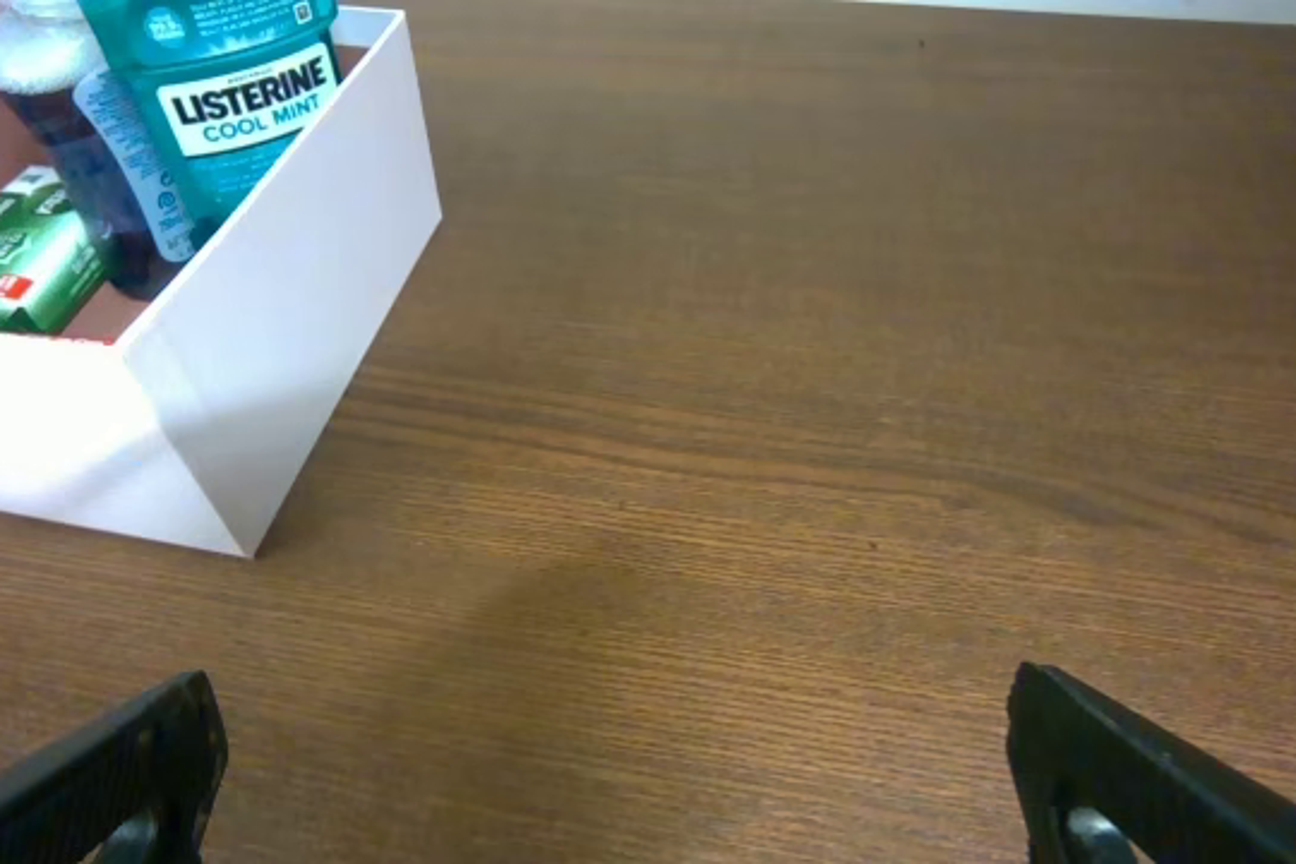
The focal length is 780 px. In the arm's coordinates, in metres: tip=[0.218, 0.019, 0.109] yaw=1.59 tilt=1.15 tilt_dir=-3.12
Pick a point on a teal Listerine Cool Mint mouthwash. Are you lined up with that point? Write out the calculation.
Teal Listerine Cool Mint mouthwash: pixel (219, 85)
Where the gripper would land if it went straight down: below the picture
Offset right in the picture ≈ -0.126 m
Offset up in the picture ≈ 0.214 m
Picture right, in the arm's axes = (cos(yaw), sin(yaw)) = (cos(1.59), sin(1.59)) = (-0.019, 1.000)
Picture up, in the arm's axes = (-sin(yaw), cos(yaw)) = (-1.000, -0.019)
Move = offset right * picture right + offset up * picture up = -0.126 * (-0.019, 1.000) + 0.214 * (-1.000, -0.019) = (-0.212, -0.130) m
New position = tip + move = (0.218, 0.019) + (-0.212, -0.130) = (0.006, -0.111) m
Length of the move = sqrt((-0.212)^2 + (-0.130)^2) = 0.249 m
Lined up (within 0.02 m)? 0.249 >= 0.02, so no
